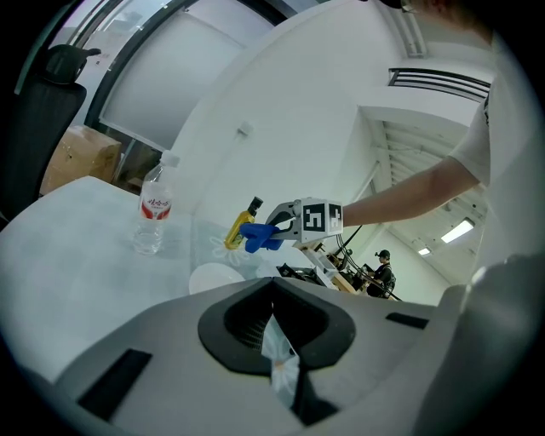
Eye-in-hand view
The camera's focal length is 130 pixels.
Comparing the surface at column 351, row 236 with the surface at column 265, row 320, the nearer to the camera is the surface at column 265, row 320.
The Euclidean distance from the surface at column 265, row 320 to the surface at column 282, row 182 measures 118.2 centimetres.
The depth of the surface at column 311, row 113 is 93.7 centimetres.
